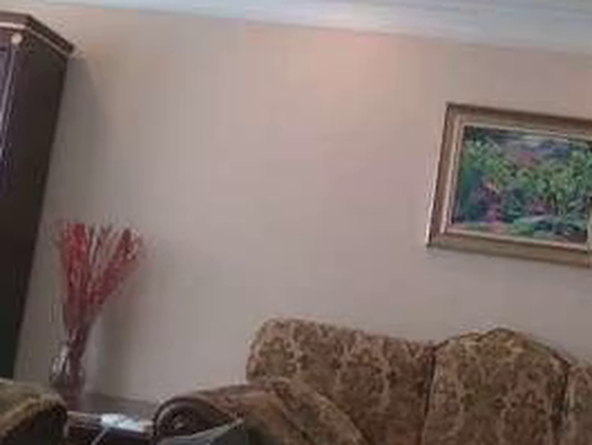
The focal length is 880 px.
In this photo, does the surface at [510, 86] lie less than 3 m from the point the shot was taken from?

No.

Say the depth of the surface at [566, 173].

371.6 cm.

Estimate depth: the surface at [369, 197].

390.9 cm.

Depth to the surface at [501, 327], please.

370.6 cm.

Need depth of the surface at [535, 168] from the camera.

374.9 cm.

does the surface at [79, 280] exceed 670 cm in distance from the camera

No.

